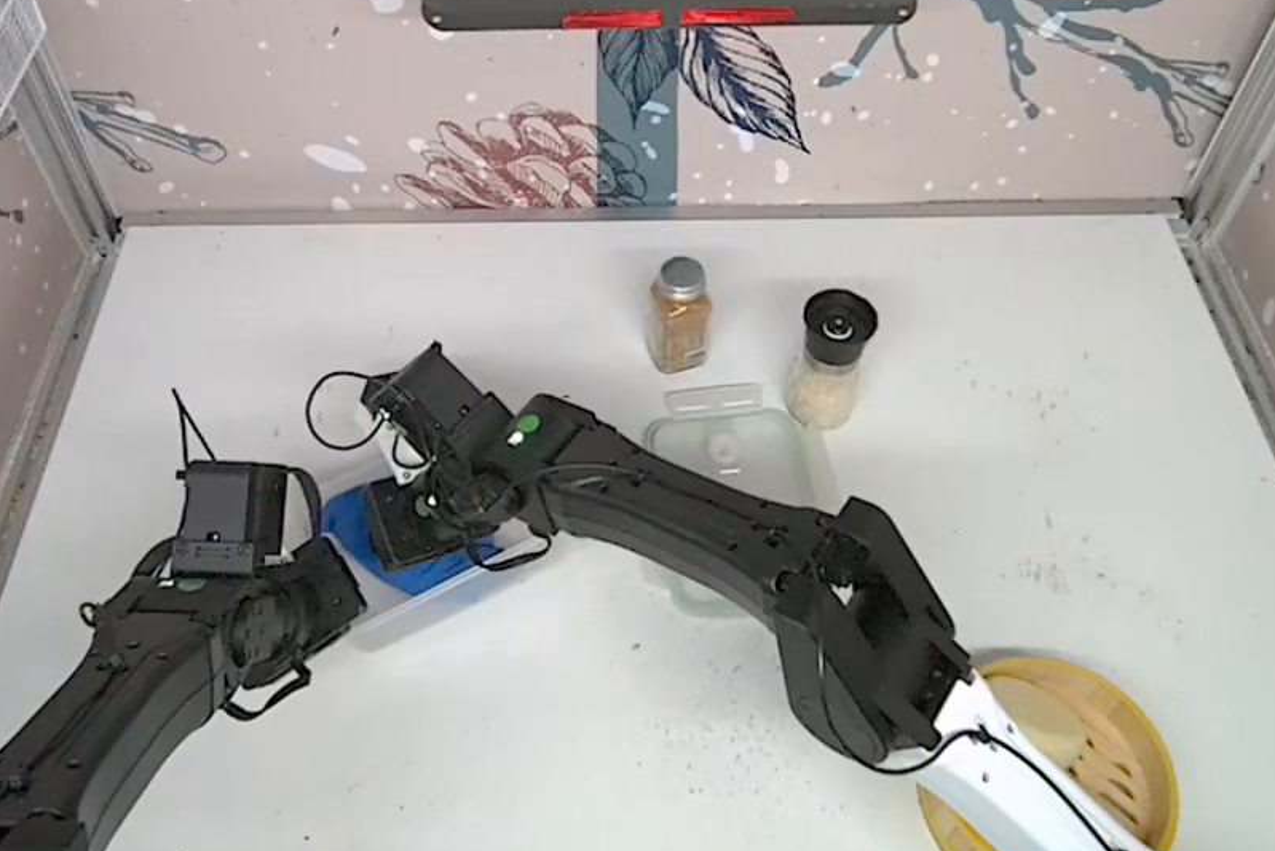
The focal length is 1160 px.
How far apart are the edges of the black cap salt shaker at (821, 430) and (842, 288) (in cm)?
13.7
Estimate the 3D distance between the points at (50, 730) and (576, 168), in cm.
84.3
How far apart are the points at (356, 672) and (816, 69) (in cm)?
71.9
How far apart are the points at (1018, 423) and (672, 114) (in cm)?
45.7
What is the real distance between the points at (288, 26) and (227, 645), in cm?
67.5
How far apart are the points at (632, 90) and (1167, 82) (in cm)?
55.2
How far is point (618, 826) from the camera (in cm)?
84.6
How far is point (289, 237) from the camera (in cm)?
121.4
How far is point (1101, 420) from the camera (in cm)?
107.3
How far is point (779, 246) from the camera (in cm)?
125.1
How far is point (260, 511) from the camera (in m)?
0.729
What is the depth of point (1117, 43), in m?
1.153
